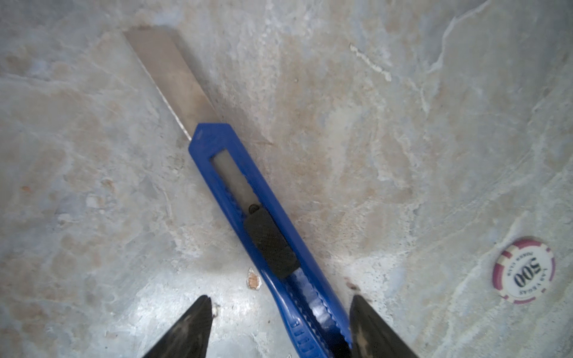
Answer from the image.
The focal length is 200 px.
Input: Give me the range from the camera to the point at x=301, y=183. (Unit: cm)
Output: About 11.1 cm.
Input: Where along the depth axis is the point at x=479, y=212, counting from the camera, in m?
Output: About 0.123 m.
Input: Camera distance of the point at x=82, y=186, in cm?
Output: About 10.2 cm.
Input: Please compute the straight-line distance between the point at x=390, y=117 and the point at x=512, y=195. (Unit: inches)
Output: About 3.6 in.
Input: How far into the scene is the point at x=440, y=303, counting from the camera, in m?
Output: About 0.130 m.
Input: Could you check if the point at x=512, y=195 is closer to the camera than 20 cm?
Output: Yes.
